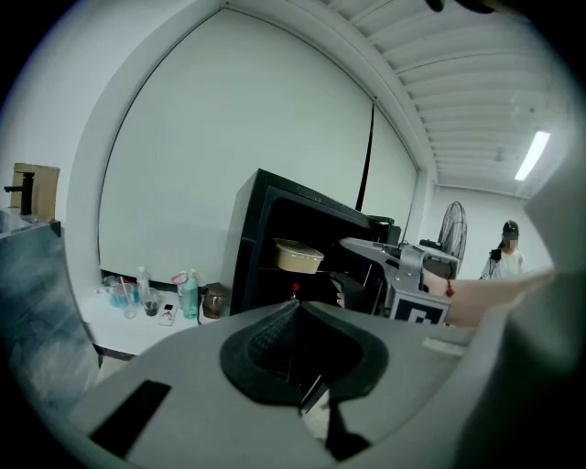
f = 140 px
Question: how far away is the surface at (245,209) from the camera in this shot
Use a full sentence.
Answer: The surface at (245,209) appears at a camera distance of 207 millimetres.

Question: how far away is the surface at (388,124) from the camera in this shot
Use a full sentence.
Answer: The surface at (388,124) appears at a camera distance of 1338 millimetres.

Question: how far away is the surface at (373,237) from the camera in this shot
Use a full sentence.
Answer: The surface at (373,237) appears at a camera distance of 376 millimetres.

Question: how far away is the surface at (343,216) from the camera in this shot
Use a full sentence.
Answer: The surface at (343,216) appears at a camera distance of 296 millimetres.

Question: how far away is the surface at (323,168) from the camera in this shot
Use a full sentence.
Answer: The surface at (323,168) appears at a camera distance of 935 millimetres.

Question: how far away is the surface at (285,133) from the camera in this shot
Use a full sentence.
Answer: The surface at (285,133) appears at a camera distance of 742 millimetres.

